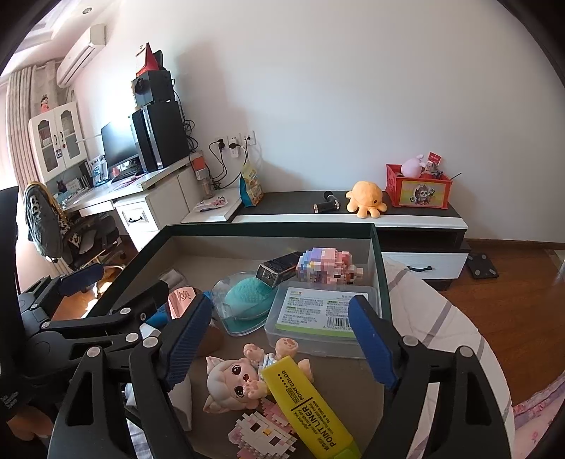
The image puts the spot at 328,295 at a depth of 178mm.
The camera sees the spot at 177,200 at a depth of 1070mm.
Between the spot at 423,270 and the spot at 335,259, the greater distance from the camera belongs to the spot at 423,270.
